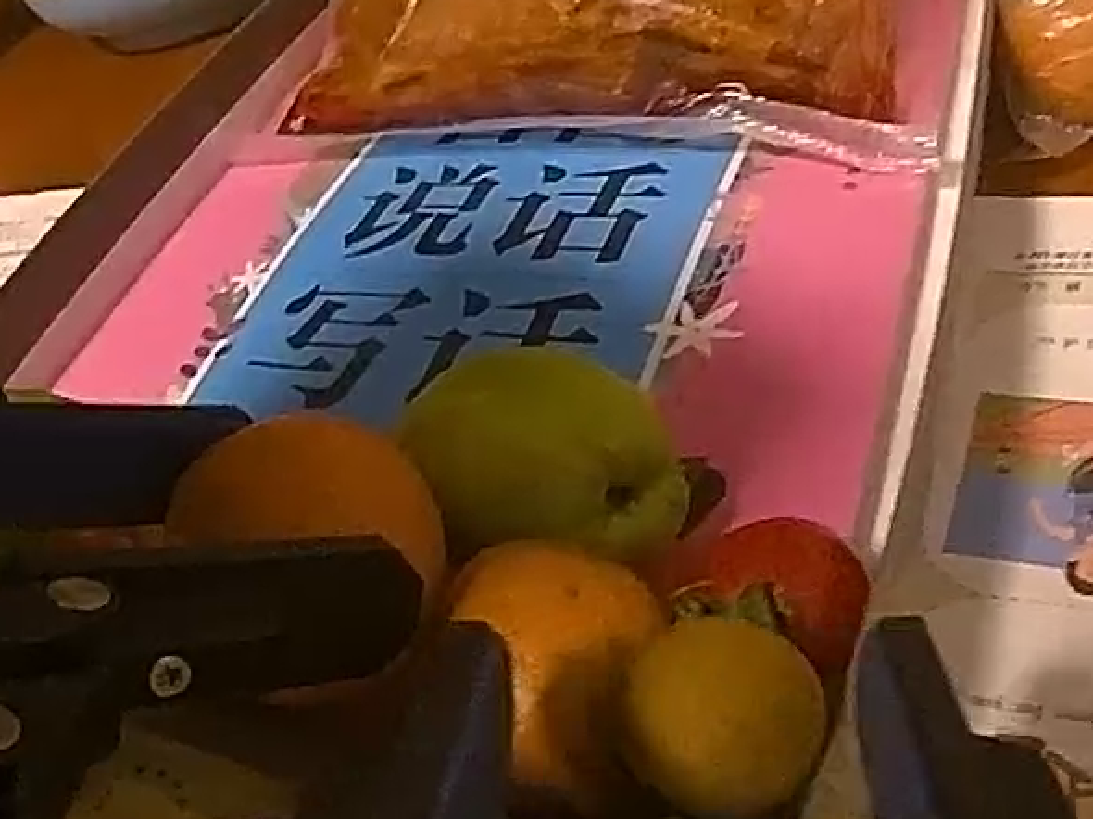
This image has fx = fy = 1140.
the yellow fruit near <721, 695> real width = 2.5 centimeters.
